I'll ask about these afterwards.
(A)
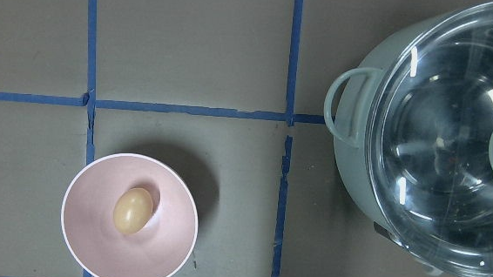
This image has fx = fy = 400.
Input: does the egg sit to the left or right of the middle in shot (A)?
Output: Left
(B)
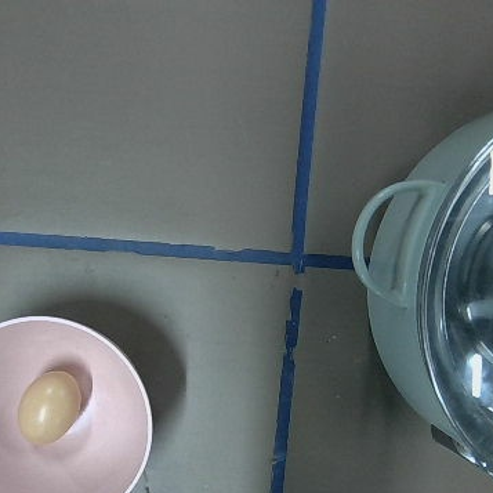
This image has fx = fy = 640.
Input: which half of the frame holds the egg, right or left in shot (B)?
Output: Left
